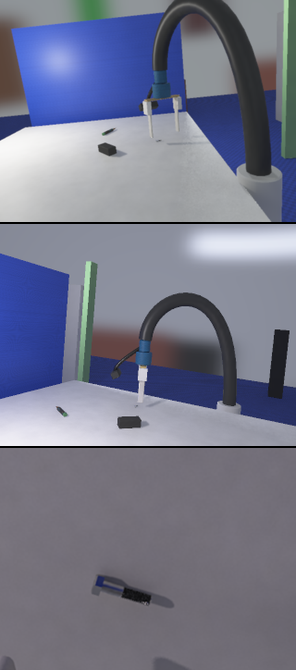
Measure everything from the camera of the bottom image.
What's the spatial distance between the bolt at (119, 591) and point (152, 457), in mm? Just the number.
44
Along the viewing direction, how far away is point (63, 507), in mm? Just the number.
112
Looking at this photo, what's the depth of the bolt at (119, 591), in mm? Just the number.
123
What depth does the camera see point (111, 532) at, in mm? Just the number.
116
How far is point (156, 648) beyond point (48, 459) as seen from the camera, in mm? Just the number.
38
Next, the distance between point (48, 459) and point (193, 633). [mm] Just the number.
78
Find out if point (193, 633) is farther than 300 mm from the camera
(Y/N)
N.
